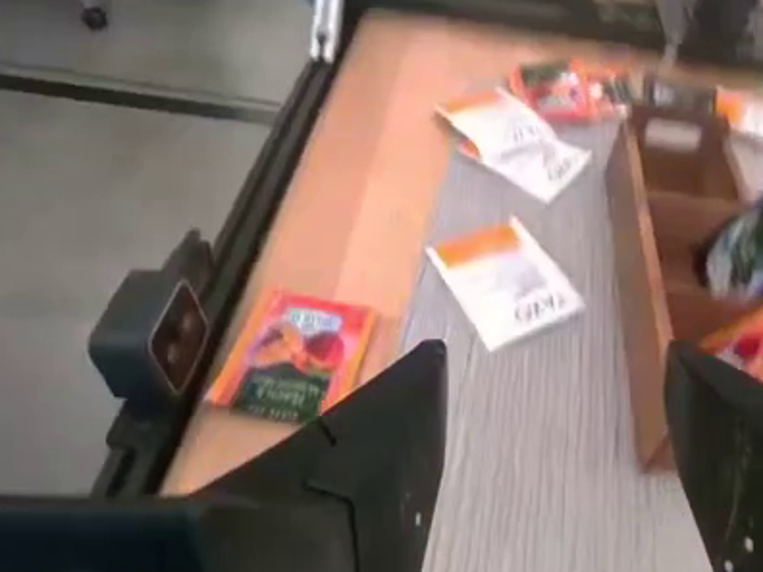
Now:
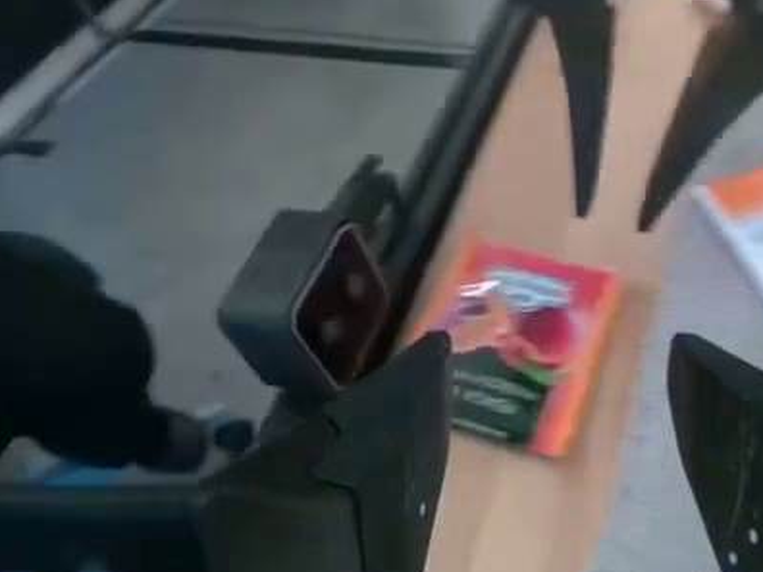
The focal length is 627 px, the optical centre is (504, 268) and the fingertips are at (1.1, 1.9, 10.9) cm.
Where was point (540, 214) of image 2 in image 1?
[319, 271]
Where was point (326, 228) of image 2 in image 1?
[169, 282]
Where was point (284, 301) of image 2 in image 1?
[141, 333]
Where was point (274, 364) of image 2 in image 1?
[130, 380]
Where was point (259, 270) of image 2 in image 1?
[117, 313]
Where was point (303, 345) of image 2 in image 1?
[157, 365]
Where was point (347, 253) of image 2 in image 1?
[182, 299]
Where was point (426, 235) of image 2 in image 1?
[233, 287]
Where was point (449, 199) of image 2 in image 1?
[250, 260]
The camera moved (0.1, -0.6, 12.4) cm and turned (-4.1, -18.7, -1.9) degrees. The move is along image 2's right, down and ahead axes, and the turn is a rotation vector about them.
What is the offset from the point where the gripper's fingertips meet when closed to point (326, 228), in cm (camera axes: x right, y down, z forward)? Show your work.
Match in image 1: (169, 282)
Lens distortion: small
Corrected for the turn = (169, 282) rotated by (4.1, 18.7, 1.9) degrees = (400, 231)
Disparity in x = 400 - 326 = 74 px
Pixels from centre = 400 - 504 = -104 px
Depth = (focal length · move right - pixels from centre · move ahead) / disparity = (627 · 0.1 - (-104) · 12.4) / 74 = (62.7 - (-1289.6)) / 74 = 1352.3 / 74 = 18.3 cm
Right of the camera = (x - centre x) · depth / focal length = (326 - 504) · 18.3 / 627 = -5.2 cm
Down from the camera = (y - centre y) · depth / focal length = (228 - 268) · 18.3 / 627 = -1.2 cm
Offset = (right, down, depth) - fingertips = (-5.2, -1.2, 18.3) - (1.1, 1.9, 10.9) = (-6.3, -3.1, 7.4) cm
Would the fingertips close on that exact spot? no
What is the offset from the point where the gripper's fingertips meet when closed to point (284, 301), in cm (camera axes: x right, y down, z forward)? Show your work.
Match in image 1: (141, 333)
Lens distortion: small
Corrected for the turn = (141, 333) rotated by (4.1, 18.7, 1.9) degrees = (378, 275)
Disparity in x = 378 - 284 = 94 px
Pixels from centre = 378 - 504 = -126 px
Depth = (focal length · move right - pixels from centre · move ahead) / disparity = (627 · 0.1 - (-126) · 12.4) / 94 = (62.7 - (-1562.4)) / 94 = 1625.1 / 94 = 17.3 cm
Right of the camera = (x - centre x) · depth / focal length = (284 - 504) · 17.3 / 627 = -6.1 cm
Down from the camera = (y - centre y) · depth / focal length = (301 - 268) · 17.3 / 627 = 0.9 cm
Offset = (right, down, depth) - fingertips = (-6.1, 0.9, 17.3) - (1.1, 1.9, 10.9) = (-7.2, -1.0, 6.4) cm
Would the fingertips close on that exact spot? no
